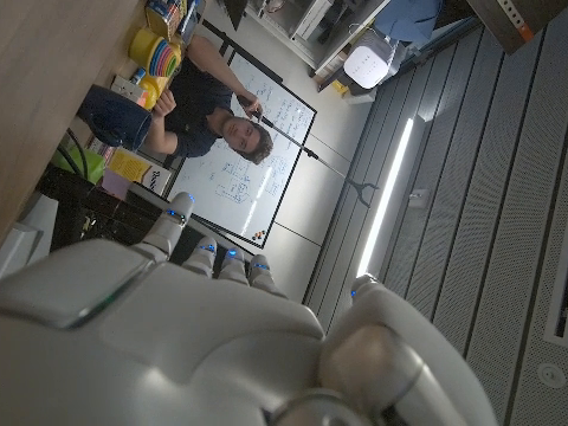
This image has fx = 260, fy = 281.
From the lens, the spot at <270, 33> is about 2.22 meters away.
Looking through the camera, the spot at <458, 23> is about 1.97 meters away.
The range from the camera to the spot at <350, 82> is 2.32 meters.
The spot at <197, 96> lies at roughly 1.29 meters from the camera.
